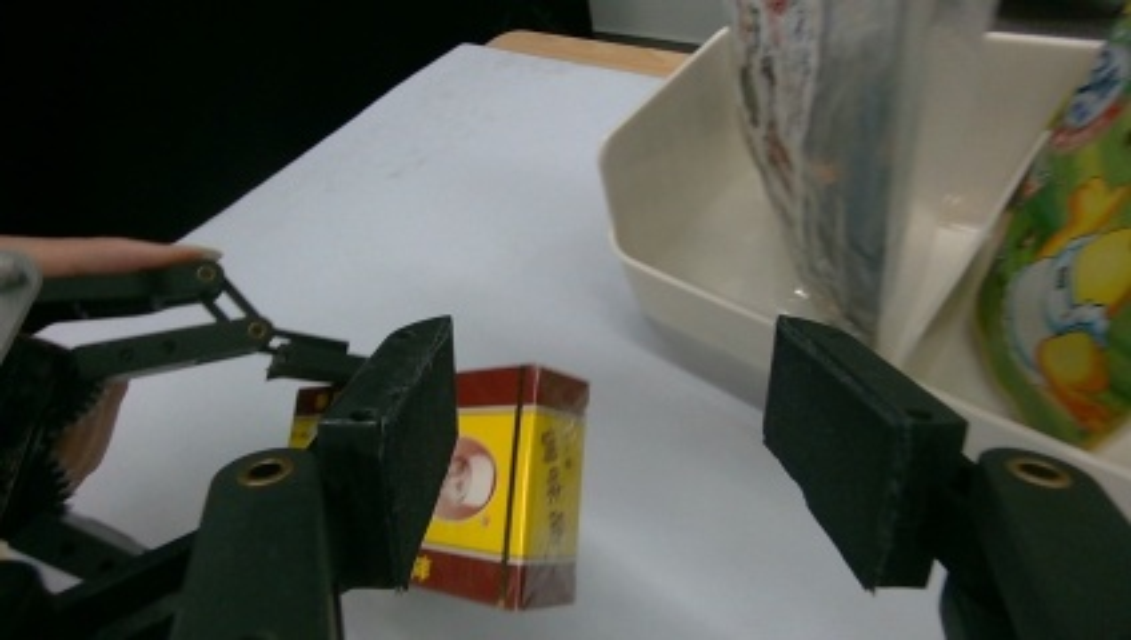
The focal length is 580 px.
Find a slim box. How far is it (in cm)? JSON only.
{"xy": [497, 558], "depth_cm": 13.9}
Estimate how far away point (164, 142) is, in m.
0.96
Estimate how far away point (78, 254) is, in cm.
17.4
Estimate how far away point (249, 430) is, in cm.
31.5
